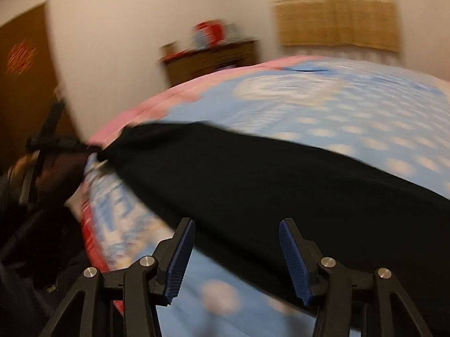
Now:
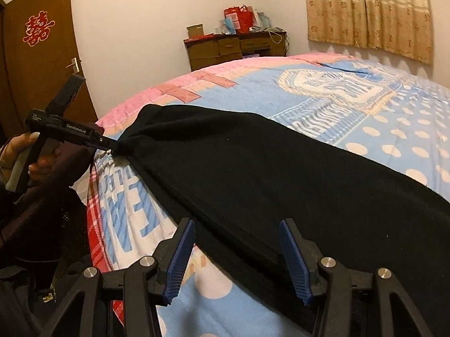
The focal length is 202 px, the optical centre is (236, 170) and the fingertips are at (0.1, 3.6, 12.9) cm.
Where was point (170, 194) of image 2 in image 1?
[156, 198]
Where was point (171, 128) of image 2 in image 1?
[146, 139]
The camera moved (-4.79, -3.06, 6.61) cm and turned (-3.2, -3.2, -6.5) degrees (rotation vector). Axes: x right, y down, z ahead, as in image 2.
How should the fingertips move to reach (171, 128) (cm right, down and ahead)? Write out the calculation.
In image 1: (146, 139)
Lens distortion: too large to triangulate
Estimated depth ~ 28.5 cm
Right of the camera ~ -9.7 cm
Down from the camera ~ -6.3 cm
From the fingertips = (right, down, depth) - fingertips = (-9.7, -6.3, 28.5) - (0.1, 3.6, 12.9) = (-9.8, -9.9, 15.6) cm
Between the fingers? no
